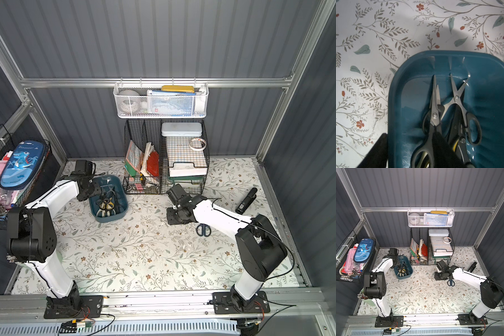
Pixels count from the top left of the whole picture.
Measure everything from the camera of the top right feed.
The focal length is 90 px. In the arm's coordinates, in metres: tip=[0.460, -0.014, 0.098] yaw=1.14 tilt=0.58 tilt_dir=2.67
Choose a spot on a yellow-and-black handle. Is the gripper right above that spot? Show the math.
Yellow-and-black handle: pixel (455, 143)
Where the gripper would land: (408, 117)
Offset right in the picture ≈ 0.068 m
Offset up in the picture ≈ -0.029 m
Picture right, in the arm's axes = (cos(yaw), sin(yaw)) = (cos(1.14), sin(1.14)) = (0.418, 0.909)
Picture up, in the arm's axes = (-sin(yaw), cos(yaw)) = (-0.909, 0.418)
Move = offset right · picture right + offset up · picture up = 0.068 · (0.418, 0.909) + (-0.029) · (-0.909, 0.418) = (0.055, 0.050) m
Target = tip + move = (0.460, -0.014) + (0.055, 0.050) = (0.515, 0.036) m
Distance to move = √(0.055² + 0.050²) = 0.074 m
Lined up (within 0.02 m)? 0.074 ≥ 0.02, so no
